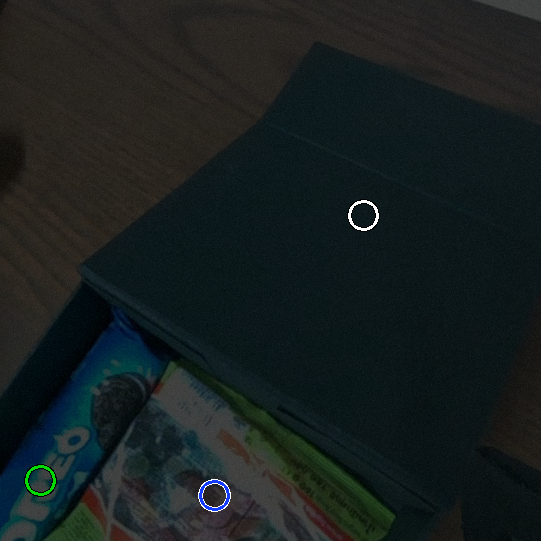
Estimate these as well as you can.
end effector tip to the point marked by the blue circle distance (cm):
20.1
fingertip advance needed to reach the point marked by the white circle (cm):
23.7
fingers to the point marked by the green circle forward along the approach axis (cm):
14.6
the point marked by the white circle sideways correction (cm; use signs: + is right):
10.0
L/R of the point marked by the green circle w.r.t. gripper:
left
